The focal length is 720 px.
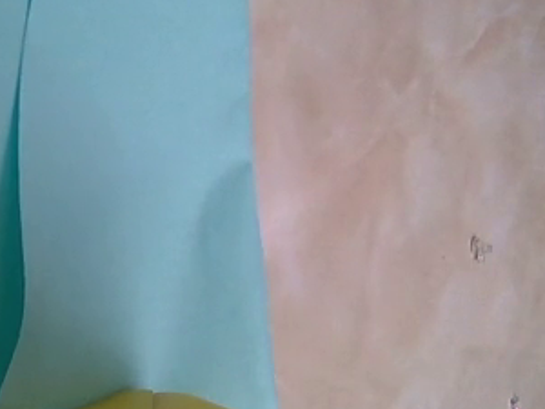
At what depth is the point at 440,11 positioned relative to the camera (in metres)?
0.147

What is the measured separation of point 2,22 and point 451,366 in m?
0.134

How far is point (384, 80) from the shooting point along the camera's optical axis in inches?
5.27

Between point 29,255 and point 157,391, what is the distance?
2.6 cm

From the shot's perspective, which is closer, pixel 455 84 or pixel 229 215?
pixel 229 215

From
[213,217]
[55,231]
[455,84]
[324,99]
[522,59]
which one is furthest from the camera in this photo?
[522,59]

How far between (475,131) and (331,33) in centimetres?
6.0

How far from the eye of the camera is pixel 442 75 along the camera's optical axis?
5.93 inches

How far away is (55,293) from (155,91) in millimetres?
28

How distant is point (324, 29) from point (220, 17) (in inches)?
1.05

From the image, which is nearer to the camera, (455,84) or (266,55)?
(266,55)

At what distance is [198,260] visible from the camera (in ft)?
0.321

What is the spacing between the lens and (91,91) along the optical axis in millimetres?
80

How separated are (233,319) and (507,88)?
10.3cm

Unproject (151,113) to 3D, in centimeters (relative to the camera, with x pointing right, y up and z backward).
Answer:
(-1.5, 1.1, -8.8)

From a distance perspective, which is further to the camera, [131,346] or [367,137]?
[367,137]

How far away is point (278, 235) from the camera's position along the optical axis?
0.115 m

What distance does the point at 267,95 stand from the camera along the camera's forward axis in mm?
108

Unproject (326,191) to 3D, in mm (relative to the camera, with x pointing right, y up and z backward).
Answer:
(9, 2, -124)

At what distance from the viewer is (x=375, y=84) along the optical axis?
13.1 cm

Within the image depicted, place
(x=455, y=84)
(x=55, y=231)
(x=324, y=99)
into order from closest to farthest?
(x=55, y=231) → (x=324, y=99) → (x=455, y=84)

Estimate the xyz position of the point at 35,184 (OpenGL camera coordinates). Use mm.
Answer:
(-26, 2, -76)

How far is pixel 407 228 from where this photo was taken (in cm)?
14.8
